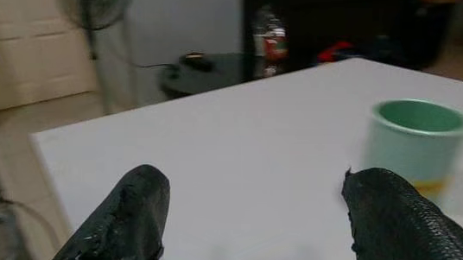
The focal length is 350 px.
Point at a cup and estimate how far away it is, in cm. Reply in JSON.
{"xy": [412, 143], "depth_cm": 28.7}
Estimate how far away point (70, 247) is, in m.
0.063
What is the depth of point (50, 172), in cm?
40.6
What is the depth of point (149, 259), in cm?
8.2
